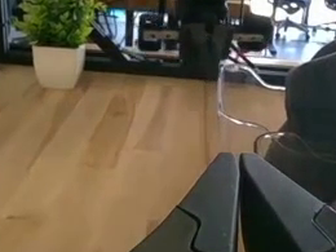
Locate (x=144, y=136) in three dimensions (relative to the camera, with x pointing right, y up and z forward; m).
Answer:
(-0.029, -0.013, 0.536)

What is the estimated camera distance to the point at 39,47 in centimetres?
62.3

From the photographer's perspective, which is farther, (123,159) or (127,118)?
(127,118)

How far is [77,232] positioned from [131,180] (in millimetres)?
92

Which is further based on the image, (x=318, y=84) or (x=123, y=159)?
(x=123, y=159)

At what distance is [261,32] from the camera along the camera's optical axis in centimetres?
58.2

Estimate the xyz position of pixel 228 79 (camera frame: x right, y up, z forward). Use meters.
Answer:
(0.108, 0.083, 0.738)

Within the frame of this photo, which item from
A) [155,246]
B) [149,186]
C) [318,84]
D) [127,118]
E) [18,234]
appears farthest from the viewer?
[127,118]

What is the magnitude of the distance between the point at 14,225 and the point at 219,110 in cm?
34.1

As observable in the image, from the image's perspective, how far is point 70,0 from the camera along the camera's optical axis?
24.17 inches

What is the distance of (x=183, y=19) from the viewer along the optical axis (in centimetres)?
56.3

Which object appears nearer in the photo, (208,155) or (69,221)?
(69,221)

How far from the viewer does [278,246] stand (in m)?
0.072

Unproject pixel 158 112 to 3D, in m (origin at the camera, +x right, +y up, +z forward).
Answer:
(-0.012, 0.019, 0.606)

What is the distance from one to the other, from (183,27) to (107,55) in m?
0.225

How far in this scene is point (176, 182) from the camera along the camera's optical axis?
0.444 metres

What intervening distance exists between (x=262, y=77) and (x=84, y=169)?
40.4cm

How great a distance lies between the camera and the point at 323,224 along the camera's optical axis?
67 mm

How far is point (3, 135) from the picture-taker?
1.701 ft

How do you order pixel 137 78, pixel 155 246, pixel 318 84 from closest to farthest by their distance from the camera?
pixel 155 246 → pixel 318 84 → pixel 137 78

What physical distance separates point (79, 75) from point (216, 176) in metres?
0.599

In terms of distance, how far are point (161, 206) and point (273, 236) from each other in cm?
33.9

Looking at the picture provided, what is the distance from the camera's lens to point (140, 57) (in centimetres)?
76.4
